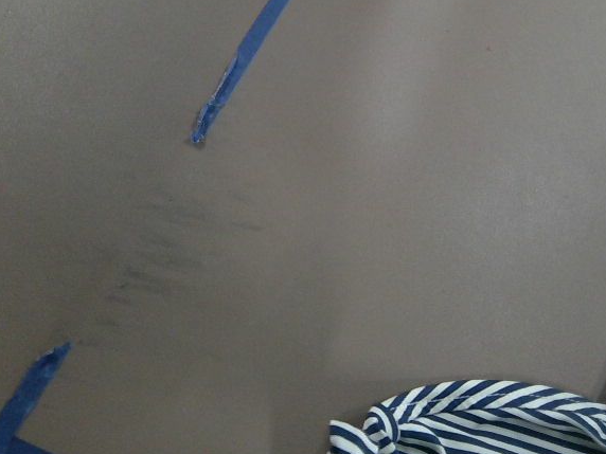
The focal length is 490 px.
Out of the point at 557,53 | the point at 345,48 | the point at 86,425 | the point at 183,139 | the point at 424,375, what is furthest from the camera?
the point at 557,53

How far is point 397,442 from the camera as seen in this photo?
203mm

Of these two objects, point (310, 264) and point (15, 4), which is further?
point (15, 4)

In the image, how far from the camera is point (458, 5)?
0.987 feet

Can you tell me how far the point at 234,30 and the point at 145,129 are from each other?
77 millimetres

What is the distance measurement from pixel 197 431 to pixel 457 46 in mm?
248

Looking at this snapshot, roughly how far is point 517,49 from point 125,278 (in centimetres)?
25.7

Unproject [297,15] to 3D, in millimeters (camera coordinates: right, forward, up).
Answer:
(-3, 279, 119)

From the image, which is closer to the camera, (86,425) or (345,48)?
(86,425)

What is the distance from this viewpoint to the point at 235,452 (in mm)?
197

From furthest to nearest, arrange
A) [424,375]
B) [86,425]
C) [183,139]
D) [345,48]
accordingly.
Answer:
[345,48] → [183,139] → [424,375] → [86,425]

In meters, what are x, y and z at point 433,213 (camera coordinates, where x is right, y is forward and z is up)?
(0.066, 0.248, 0.007)

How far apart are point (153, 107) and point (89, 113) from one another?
0.03 metres

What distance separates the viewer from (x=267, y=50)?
267mm

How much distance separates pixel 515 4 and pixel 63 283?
304mm

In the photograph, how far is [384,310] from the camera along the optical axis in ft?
0.74

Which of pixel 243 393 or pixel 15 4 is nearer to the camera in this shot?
pixel 243 393

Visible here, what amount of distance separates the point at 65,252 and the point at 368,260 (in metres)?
0.14

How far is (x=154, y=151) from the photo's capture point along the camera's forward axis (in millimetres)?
237

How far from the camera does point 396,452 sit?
200 millimetres

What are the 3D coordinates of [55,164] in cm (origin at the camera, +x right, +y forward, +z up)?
(-11.2, 22.7, 2.8)

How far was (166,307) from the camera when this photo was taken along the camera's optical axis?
0.698 feet

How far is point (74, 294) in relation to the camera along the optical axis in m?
0.21
